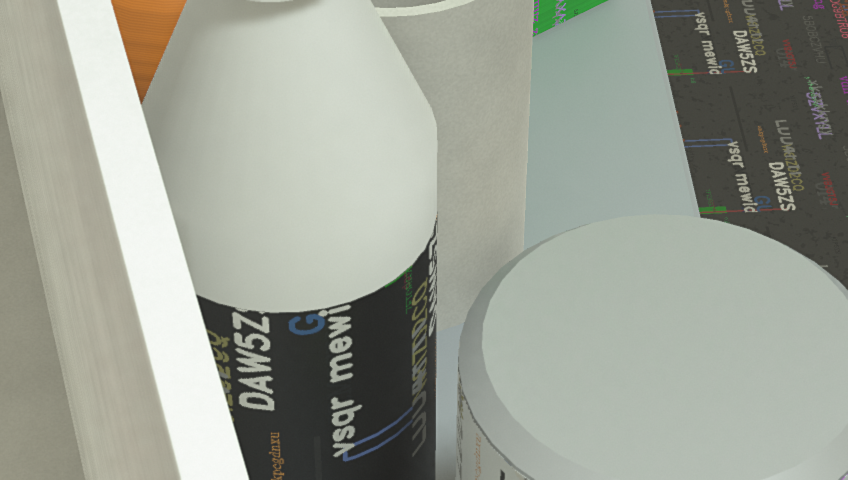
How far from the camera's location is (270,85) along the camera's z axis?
37.5cm

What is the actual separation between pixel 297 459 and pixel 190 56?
85mm

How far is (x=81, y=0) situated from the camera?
0.273m

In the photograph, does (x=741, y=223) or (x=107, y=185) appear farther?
(x=741, y=223)

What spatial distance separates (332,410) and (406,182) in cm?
4.9

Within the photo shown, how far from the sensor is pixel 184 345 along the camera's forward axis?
9.05 inches

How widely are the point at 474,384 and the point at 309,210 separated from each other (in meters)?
0.041

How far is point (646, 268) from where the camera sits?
0.398 metres

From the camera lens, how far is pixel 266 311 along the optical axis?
396mm

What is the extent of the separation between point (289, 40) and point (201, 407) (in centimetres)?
15.7

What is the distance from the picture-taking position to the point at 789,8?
7.092 feet

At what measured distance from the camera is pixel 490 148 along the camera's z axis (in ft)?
1.681

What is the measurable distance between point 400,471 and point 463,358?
5.9 cm

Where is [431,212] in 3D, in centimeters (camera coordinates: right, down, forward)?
(0.1, -0.5, 40.7)

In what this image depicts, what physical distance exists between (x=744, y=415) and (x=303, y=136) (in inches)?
3.43

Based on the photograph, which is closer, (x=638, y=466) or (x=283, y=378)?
(x=638, y=466)

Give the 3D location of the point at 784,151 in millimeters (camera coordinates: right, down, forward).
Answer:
(322, -79, 2006)

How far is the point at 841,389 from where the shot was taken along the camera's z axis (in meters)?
0.377

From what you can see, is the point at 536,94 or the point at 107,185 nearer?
the point at 107,185

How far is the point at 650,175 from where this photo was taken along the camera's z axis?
1.916 feet

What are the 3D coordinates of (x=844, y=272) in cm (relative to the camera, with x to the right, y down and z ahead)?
(35.4, 2.7, 189.1)

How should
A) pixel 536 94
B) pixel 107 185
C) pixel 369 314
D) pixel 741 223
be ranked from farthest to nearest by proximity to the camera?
pixel 741 223 > pixel 536 94 > pixel 369 314 > pixel 107 185

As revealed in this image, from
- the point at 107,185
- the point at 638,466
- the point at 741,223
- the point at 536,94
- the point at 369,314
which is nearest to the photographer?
the point at 107,185
